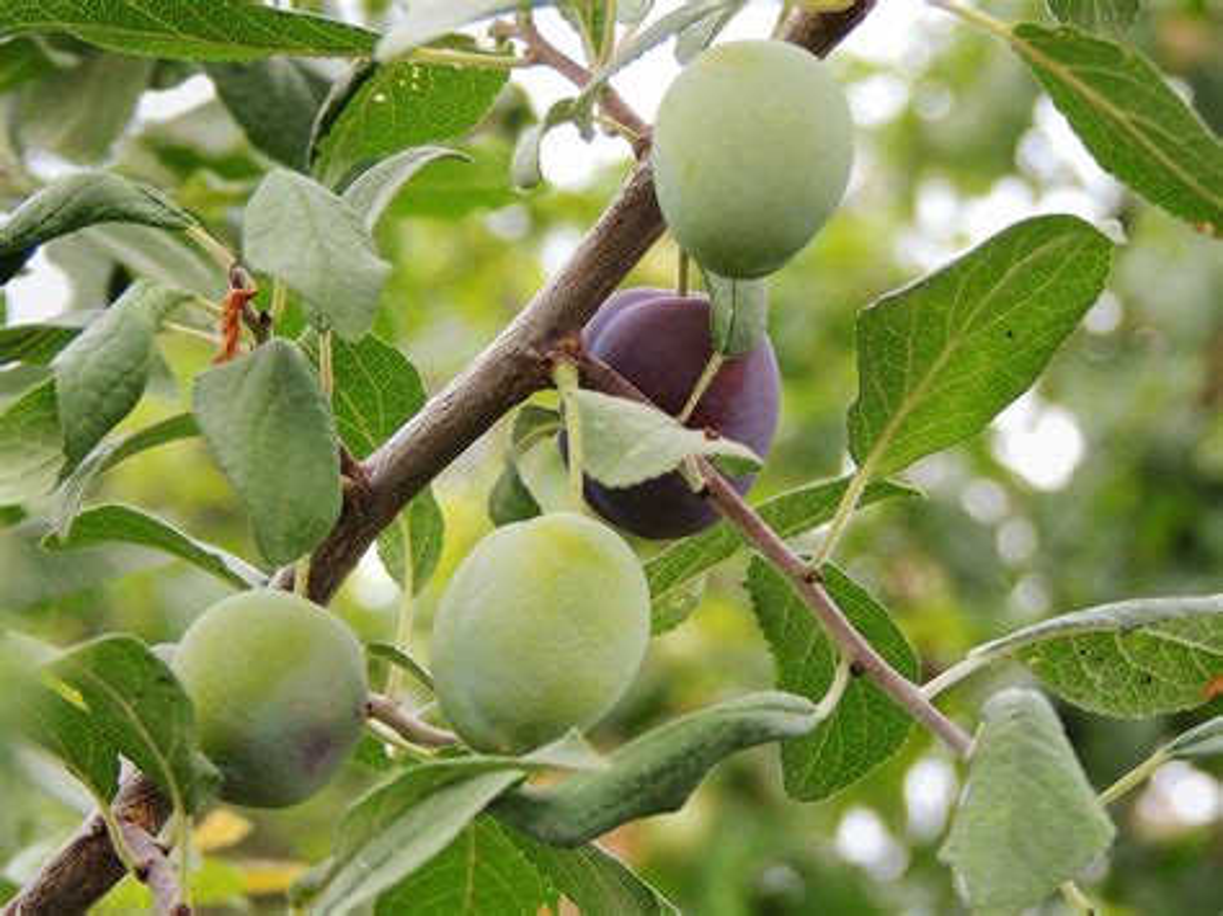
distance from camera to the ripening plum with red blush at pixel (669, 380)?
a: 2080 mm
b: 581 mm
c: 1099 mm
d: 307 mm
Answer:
b
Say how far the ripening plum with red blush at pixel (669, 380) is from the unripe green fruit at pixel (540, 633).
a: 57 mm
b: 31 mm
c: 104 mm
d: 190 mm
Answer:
c
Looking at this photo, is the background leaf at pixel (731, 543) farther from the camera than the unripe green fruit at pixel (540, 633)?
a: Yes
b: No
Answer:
a
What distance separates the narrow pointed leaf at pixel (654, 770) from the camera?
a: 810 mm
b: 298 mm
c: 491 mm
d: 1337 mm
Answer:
c
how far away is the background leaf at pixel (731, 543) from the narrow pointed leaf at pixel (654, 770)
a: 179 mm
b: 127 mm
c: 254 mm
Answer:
b
